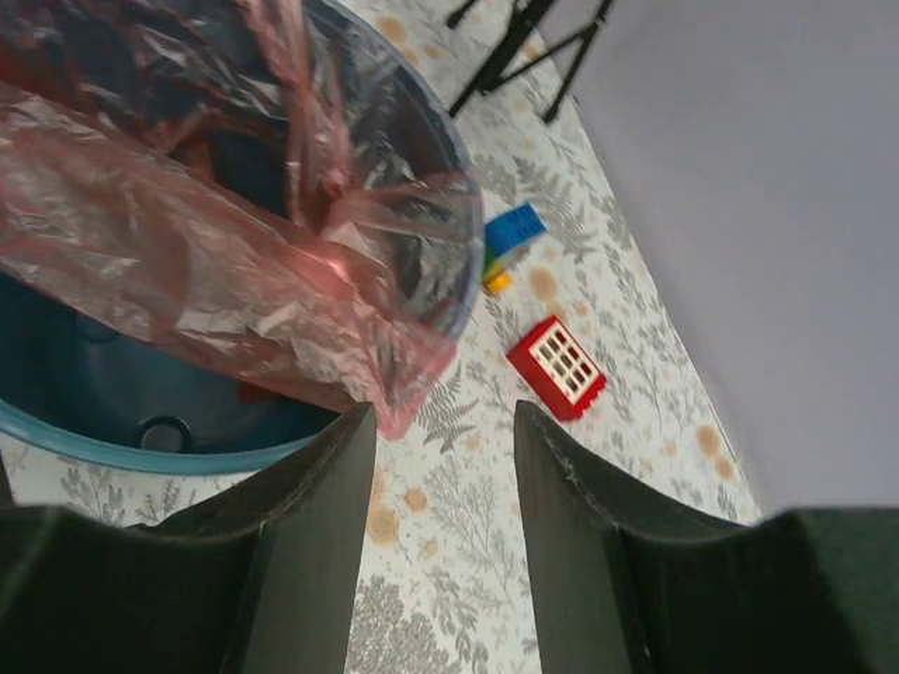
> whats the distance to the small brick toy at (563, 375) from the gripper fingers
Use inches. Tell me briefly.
17.5in from the fingertips.
